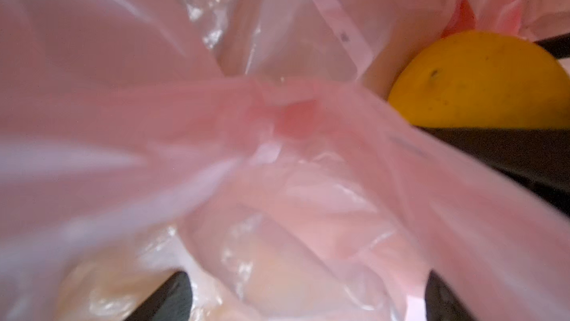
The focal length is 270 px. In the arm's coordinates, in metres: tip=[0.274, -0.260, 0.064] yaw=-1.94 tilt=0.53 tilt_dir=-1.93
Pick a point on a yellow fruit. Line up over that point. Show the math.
Yellow fruit: at (482, 79)
Going straight down, the gripper lands at: (257, 209)
Offset right in the image ≈ 0.089 m
Offset up in the image ≈ 0.056 m
Image right, in the arm's axes = (cos(yaw), sin(yaw)) = (cos(-1.94), sin(-1.94)) = (-0.361, -0.933)
Image up, in the arm's axes = (-sin(yaw), cos(yaw)) = (0.933, -0.361)
Move = offset right × image right + offset up × image up = 0.089 × (-0.361, -0.933) + 0.056 × (0.933, -0.361) = (0.020, -0.103) m
Target = tip + move = (0.274, -0.260) + (0.020, -0.103) = (0.294, -0.363) m
Length of the move = √(0.020² + (-0.103)²) = 0.105 m
Lined up before the move (within 0.02 m)? 0.105 ≥ 0.02, so no
